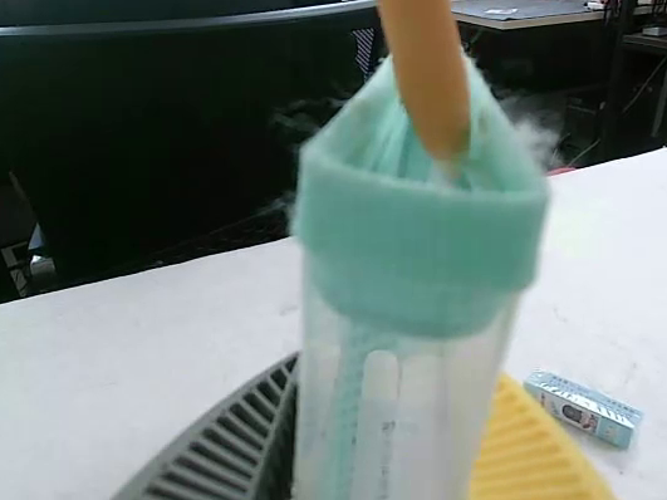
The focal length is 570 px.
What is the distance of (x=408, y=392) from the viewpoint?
87mm

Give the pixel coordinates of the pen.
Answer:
(421,47)

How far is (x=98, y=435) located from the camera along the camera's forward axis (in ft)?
1.041

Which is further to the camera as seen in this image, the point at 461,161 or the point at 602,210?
the point at 602,210

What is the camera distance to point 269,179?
740 millimetres

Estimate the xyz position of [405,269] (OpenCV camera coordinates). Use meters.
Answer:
(0.009, 0.003, 0.075)

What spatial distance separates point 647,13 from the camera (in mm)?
1781

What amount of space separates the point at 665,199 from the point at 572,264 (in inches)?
6.53

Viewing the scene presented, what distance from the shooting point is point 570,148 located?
7.529ft

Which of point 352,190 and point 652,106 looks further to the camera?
point 652,106

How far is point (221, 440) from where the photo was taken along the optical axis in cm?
10.3

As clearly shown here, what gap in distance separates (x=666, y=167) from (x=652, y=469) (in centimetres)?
42.0

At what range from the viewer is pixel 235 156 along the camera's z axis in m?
0.690

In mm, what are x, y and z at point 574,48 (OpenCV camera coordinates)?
(899, -751, 2106)

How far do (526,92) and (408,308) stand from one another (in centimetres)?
228.4

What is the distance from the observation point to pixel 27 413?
1.098 feet

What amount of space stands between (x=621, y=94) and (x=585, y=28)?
11.59 inches

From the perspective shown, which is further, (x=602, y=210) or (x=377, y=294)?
(x=602, y=210)
